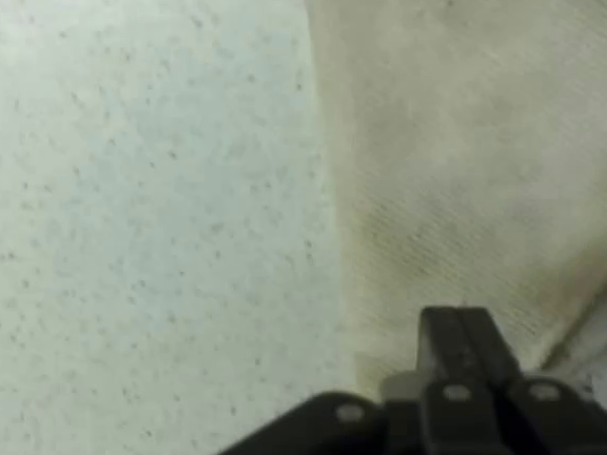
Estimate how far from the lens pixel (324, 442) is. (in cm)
approx. 11.1 centimetres
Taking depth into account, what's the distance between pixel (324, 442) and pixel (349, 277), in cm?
approx. 11.9 centimetres
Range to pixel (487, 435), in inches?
approx. 4.4 inches
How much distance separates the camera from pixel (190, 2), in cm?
approx. 22.2 centimetres
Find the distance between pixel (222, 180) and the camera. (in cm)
approx. 23.6 centimetres
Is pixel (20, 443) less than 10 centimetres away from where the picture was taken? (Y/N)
N
